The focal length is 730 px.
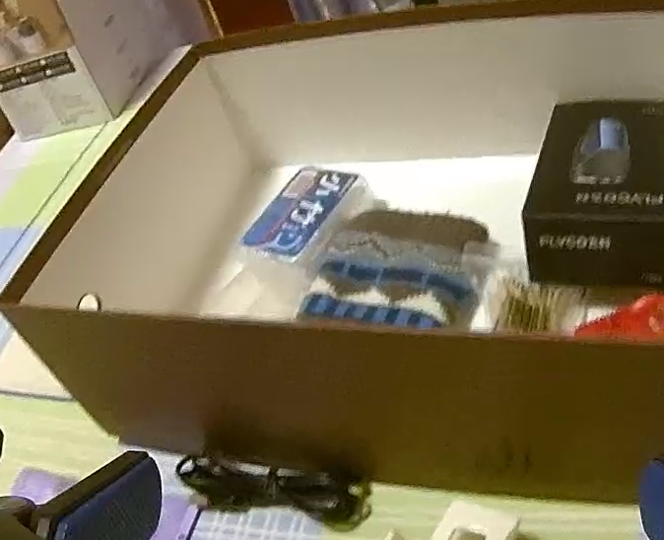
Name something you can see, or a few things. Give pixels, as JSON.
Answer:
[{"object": "cable", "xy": [271, 484]}]

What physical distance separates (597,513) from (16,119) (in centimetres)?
63.0

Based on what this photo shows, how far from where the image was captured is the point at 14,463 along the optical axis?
404 millimetres

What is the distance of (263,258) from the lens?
41.9 centimetres

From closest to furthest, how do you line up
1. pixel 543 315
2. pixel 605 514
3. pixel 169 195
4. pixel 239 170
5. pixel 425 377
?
pixel 425 377 → pixel 605 514 → pixel 543 315 → pixel 169 195 → pixel 239 170

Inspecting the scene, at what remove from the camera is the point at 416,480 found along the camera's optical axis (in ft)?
1.02

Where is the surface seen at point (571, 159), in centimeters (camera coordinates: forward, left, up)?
(35.5, -12.0, 5.6)

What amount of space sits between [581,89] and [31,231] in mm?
437

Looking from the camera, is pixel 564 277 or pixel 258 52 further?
pixel 258 52

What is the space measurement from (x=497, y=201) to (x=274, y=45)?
166mm

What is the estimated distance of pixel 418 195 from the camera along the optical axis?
0.45m

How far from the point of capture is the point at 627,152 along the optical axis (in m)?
0.35

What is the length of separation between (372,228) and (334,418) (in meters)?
0.14

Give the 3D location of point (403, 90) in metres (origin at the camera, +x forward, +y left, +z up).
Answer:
(0.435, -0.042, 0.109)

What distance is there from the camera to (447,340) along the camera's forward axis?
22.8 cm

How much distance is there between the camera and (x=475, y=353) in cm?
22.9

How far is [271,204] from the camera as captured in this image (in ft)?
1.46

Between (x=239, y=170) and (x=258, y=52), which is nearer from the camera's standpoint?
(x=258, y=52)
